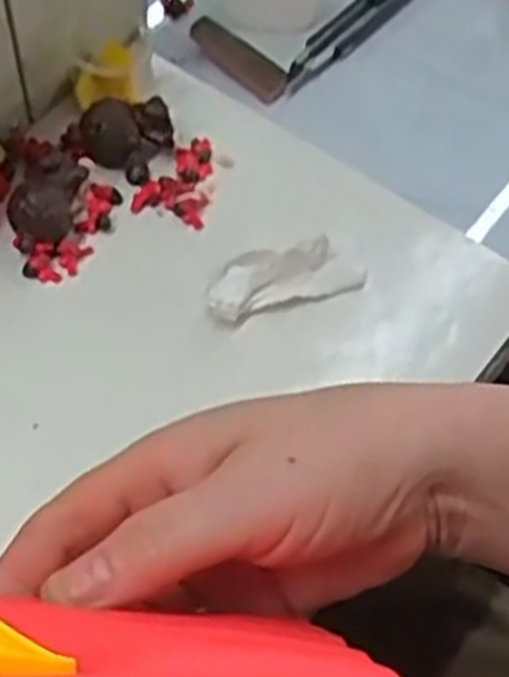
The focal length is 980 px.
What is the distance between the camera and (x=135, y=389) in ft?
1.229

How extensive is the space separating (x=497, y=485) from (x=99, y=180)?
8.96 inches

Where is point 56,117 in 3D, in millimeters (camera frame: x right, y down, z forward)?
(-86, -93, 451)

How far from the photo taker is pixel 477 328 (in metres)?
0.405

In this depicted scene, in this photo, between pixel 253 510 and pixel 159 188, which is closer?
pixel 253 510

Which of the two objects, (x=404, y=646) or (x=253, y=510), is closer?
(x=253, y=510)

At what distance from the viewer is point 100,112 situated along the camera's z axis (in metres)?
0.428

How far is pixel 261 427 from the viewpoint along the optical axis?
0.273m

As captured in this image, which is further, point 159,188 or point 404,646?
point 404,646

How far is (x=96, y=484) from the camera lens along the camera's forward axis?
0.282 m

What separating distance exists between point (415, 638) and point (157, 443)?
0.268 meters

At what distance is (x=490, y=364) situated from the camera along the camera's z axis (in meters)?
0.404

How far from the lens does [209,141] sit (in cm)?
44.7

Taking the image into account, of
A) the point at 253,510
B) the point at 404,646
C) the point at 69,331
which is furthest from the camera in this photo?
the point at 404,646

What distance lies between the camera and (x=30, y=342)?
0.387 metres

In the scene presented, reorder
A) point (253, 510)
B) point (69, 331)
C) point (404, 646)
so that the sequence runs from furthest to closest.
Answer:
point (404, 646), point (69, 331), point (253, 510)

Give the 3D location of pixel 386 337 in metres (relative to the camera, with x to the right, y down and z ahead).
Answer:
(0.053, 0.000, 0.398)

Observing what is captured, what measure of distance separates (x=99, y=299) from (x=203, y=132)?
97mm

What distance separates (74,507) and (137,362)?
109 mm

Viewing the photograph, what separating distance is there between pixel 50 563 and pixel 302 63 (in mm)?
282

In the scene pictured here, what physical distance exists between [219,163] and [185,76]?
5.4 centimetres

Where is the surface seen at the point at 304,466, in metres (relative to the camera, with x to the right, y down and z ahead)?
(0.013, 0.035, 0.263)

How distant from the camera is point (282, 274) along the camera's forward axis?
15.73 inches
